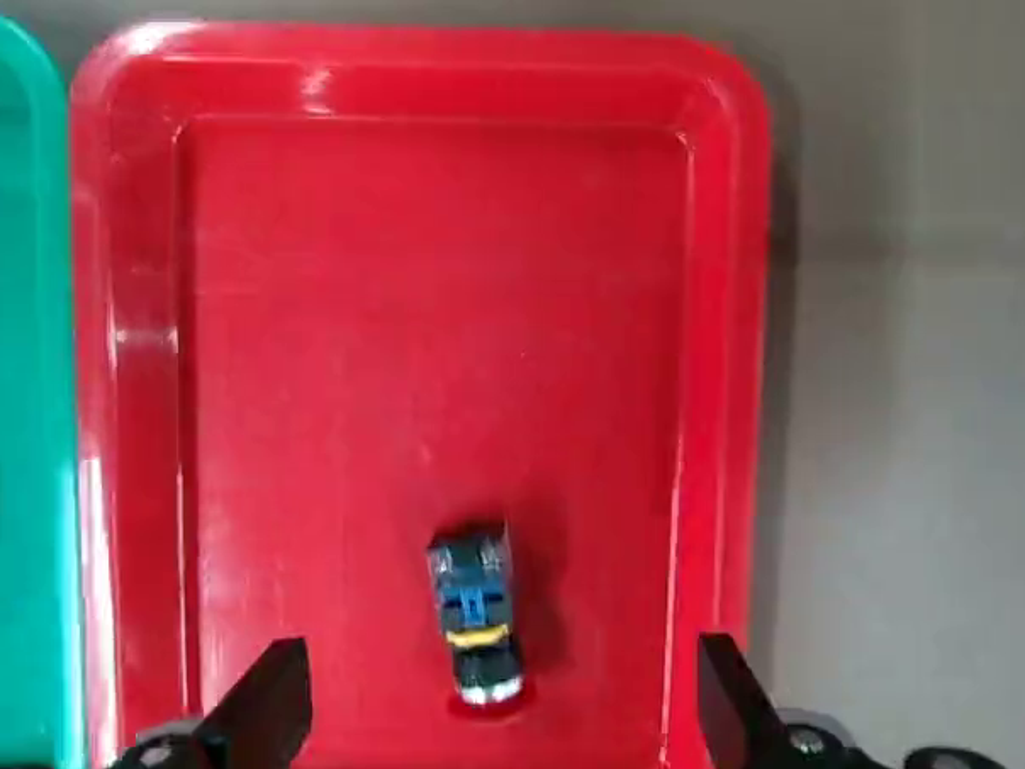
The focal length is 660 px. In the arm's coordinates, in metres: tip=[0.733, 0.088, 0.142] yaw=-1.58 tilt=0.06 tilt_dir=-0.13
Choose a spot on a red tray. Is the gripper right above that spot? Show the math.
Red tray: at (413, 280)
Where the gripper would land: (524, 518)
Gap right in the picture ≈ -0.046 m
Gap up in the picture ≈ 0.103 m
Picture right, in the arm's axes = (cos(yaw), sin(yaw)) = (cos(-1.58), sin(-1.58)) = (-0.009, -1.000)
Picture up, in the arm's axes = (-sin(yaw), cos(yaw)) = (1.000, -0.009)
Move = gap right · picture right + gap up · picture up = -0.046 · (-0.009, -1.000) + 0.103 · (1.000, -0.009) = (0.103, 0.045) m
Goal = tip + move = (0.733, 0.088) + (0.103, 0.045) = (0.836, 0.133) m
Length of the move = √(0.103² + 0.045²) = 0.112 m
Lined up (within 0.02 m)? 0.112 ≥ 0.02, so no
